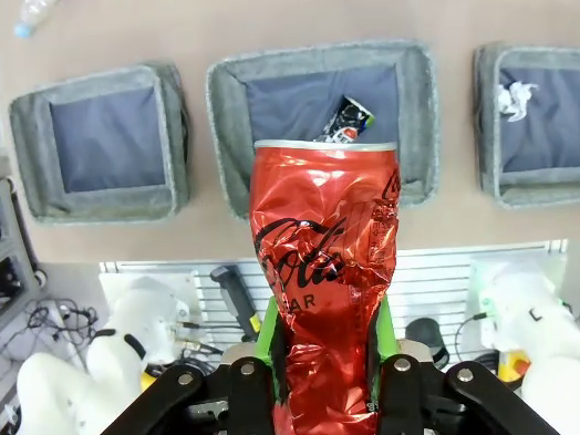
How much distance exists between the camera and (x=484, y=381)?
92mm

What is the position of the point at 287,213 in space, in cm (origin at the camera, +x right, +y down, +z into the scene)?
(-0.1, -0.1, 12.3)

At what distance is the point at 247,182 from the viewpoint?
0.579 metres

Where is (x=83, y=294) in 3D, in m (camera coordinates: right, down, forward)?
(-1.037, 0.387, 1.811)

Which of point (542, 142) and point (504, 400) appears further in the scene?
point (542, 142)

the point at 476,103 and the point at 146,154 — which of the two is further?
the point at 146,154

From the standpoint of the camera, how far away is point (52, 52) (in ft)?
1.818

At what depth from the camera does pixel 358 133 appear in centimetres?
52.8

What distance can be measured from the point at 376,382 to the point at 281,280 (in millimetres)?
44

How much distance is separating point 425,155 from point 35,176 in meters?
0.629

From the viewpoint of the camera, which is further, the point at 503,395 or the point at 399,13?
the point at 399,13

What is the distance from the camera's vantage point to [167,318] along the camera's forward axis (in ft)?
2.640

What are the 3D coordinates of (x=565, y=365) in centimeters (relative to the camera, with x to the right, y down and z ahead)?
(40.2, 22.0, 46.4)

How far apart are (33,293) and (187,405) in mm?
2043

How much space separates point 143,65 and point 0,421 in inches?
68.58

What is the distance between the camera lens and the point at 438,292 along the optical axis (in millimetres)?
811

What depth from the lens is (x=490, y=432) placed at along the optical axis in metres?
0.081

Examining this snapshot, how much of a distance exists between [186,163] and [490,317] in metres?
0.670

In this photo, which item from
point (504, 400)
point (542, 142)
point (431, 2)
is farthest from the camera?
point (542, 142)

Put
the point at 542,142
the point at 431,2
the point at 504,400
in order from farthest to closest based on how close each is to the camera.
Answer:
the point at 542,142
the point at 431,2
the point at 504,400

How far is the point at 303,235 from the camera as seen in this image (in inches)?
4.85

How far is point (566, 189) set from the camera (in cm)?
51.6

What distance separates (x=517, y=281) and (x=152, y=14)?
821mm
